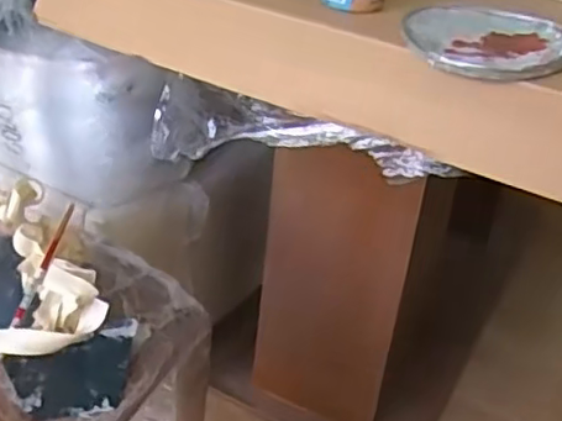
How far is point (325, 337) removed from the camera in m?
1.183

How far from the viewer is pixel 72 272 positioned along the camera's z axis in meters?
0.743

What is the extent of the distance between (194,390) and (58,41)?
481 mm

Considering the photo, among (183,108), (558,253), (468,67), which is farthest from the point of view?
(558,253)

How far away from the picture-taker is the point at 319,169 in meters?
1.064

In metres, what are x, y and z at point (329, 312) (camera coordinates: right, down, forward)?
(0.075, 0.161, 1.163)

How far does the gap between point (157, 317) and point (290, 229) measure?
366 millimetres

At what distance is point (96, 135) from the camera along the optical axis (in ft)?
3.313

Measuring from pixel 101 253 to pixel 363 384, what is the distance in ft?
1.714

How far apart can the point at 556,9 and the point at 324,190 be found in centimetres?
40.8

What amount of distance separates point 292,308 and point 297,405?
0.589 feet

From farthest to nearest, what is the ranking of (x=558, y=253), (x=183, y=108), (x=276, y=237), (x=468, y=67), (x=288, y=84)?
(x=558, y=253) > (x=276, y=237) > (x=183, y=108) > (x=288, y=84) > (x=468, y=67)

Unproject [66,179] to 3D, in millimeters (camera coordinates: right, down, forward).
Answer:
(-313, -45, 1078)

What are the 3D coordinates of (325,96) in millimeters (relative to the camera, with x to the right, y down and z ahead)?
(42, -107, 701)

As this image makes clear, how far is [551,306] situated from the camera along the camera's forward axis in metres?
2.085

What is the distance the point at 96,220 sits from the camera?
1043 millimetres

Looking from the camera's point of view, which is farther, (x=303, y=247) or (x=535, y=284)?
(x=535, y=284)

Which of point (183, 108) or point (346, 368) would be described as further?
point (346, 368)

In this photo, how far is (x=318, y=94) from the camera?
70.2 centimetres

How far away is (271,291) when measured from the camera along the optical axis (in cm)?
120.2

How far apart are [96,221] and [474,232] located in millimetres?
821

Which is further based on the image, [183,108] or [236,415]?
[236,415]

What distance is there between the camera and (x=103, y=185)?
3.448 ft
